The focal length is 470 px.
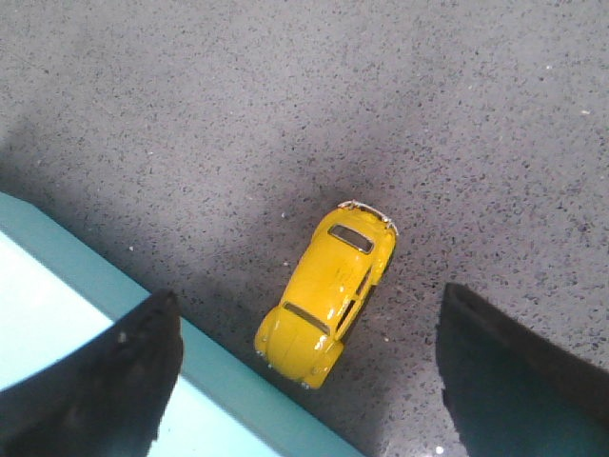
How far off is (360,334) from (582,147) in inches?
6.66

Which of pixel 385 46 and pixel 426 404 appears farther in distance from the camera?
pixel 385 46

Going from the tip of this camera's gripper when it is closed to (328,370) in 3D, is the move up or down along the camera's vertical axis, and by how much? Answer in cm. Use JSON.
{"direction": "down", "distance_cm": 5.6}

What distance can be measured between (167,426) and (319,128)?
0.679 ft

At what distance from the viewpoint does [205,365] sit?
0.733ft

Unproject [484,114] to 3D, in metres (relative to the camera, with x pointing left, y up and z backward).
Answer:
(-0.110, 0.058, -0.290)

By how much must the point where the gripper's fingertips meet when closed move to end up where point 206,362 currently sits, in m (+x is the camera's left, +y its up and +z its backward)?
(0.047, -0.041, -0.113)

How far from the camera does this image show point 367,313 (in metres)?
0.279

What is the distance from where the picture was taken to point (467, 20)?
11.99 inches

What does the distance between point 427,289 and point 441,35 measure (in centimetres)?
16.3

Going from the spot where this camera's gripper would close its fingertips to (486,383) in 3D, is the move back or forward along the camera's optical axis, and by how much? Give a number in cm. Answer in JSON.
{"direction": "back", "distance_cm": 2.4}

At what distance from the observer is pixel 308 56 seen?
0.322m

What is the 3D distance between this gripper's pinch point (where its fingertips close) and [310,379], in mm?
154

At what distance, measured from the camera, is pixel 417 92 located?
0.301 meters

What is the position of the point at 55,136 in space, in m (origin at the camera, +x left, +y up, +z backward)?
(0.183, 0.054, -0.348)

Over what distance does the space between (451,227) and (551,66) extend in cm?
11.6

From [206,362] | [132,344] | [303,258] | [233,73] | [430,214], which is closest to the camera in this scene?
[132,344]

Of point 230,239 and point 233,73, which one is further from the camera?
point 233,73

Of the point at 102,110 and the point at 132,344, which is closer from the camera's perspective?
the point at 132,344

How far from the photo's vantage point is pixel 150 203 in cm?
32.1

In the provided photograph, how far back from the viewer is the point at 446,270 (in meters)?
0.276

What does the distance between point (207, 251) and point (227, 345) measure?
60 mm

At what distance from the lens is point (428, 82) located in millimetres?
301

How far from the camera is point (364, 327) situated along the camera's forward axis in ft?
0.911

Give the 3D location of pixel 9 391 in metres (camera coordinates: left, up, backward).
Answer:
(0.042, -0.026, -0.067)

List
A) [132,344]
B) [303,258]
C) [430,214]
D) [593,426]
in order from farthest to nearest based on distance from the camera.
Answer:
1. [430,214]
2. [303,258]
3. [132,344]
4. [593,426]

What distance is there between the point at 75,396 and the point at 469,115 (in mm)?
274
